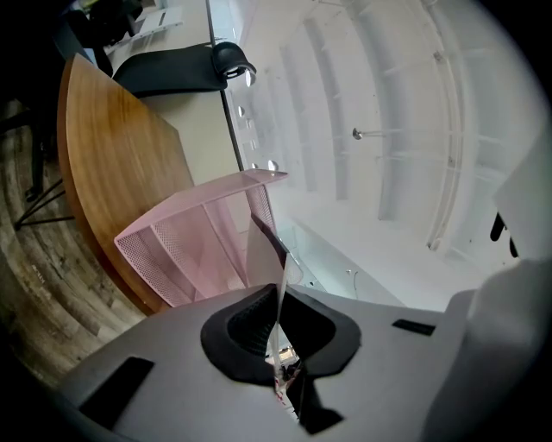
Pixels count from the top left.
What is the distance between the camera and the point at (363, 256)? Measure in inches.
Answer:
66.9 inches
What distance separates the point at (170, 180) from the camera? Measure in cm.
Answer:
35.2 centimetres
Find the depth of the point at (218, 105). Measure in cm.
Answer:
50.3 centimetres
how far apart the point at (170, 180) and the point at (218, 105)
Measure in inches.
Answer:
18.9 inches
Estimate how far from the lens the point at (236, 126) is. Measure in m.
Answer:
5.115 metres
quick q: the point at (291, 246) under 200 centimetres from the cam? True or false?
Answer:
false
